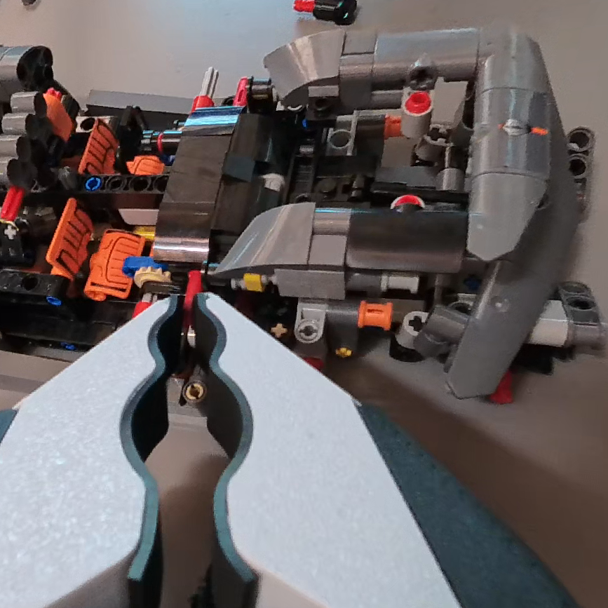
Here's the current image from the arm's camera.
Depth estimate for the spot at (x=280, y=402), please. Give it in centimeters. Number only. 9.6
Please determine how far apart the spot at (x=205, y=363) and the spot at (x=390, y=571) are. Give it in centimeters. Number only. 6.4
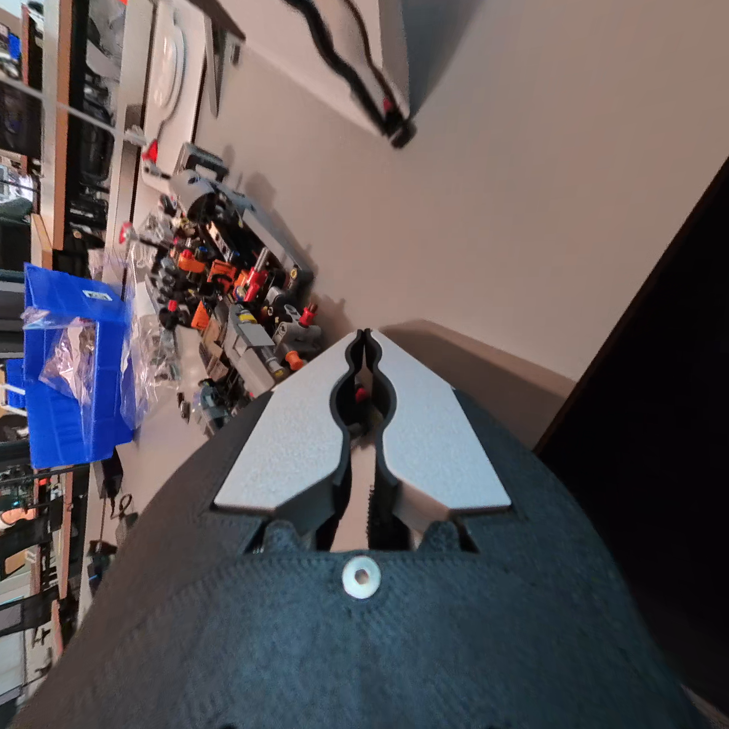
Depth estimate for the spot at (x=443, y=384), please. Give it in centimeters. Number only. 9.8
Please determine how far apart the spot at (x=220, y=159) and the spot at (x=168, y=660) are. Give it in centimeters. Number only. 30.9
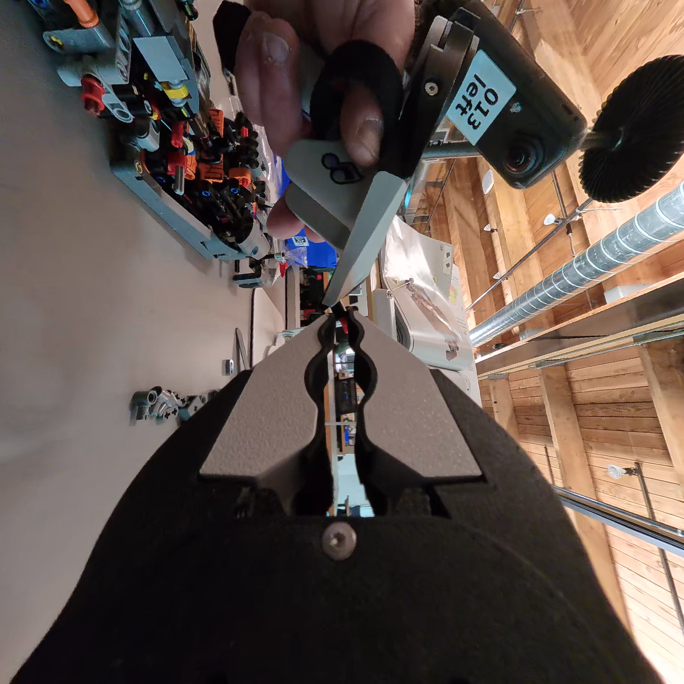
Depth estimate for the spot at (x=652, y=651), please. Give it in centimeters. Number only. 254.5
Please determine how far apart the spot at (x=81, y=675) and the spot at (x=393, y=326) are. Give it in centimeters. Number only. 36.0
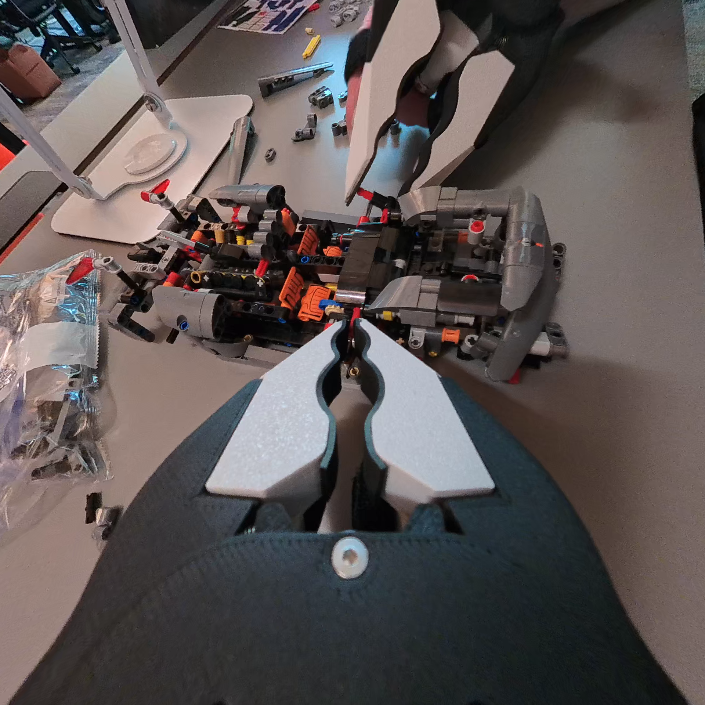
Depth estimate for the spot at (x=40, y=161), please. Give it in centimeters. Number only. 39.8
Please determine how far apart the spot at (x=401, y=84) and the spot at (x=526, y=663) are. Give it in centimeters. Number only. 21.5
